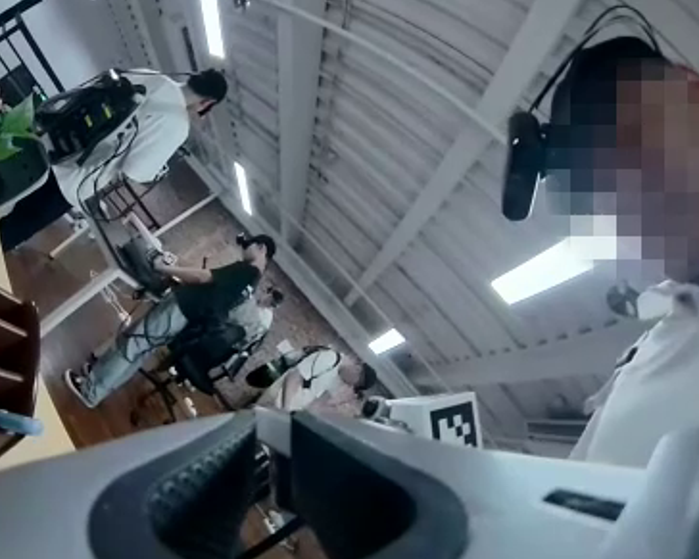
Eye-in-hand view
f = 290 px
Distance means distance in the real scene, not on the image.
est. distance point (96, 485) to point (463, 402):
28.0 centimeters
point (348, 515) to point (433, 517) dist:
4.2 centimeters
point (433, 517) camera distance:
5.2 centimeters
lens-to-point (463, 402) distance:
26.1 centimeters
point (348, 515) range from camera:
7.9 centimeters
